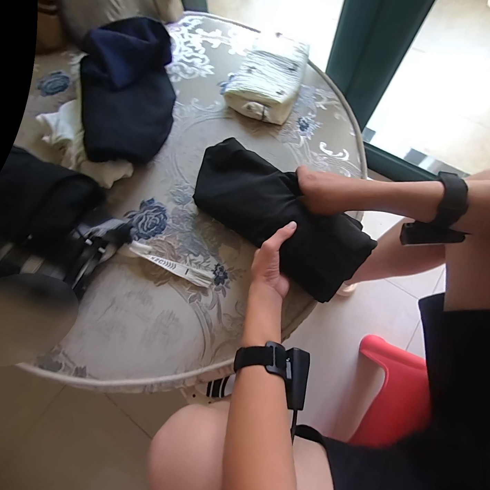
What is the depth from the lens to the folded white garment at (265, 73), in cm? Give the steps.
Edge pixels: (281, 34), (249, 118)
Real size parallel to the image plane ≈ 19.1 cm
Size in the image = √((281 - 249)² + (118 - 34)²) = 90 px
Focal length ≈ 240 px
Distance from the camera = focal length · real size / size in the image = 240 · 19.1 / 90 = 50.9 cm
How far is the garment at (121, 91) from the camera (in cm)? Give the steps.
Edge pixels: (129, 17), (136, 164)
Real size parallel to the image plane ≈ 28.0 cm
Size in the image = √((136 - 129)² + (164 - 17)²) = 147 px
Distance from the camera = focal length · real size / size in the image = 240 · 28.0 / 147 = 45.7 cm
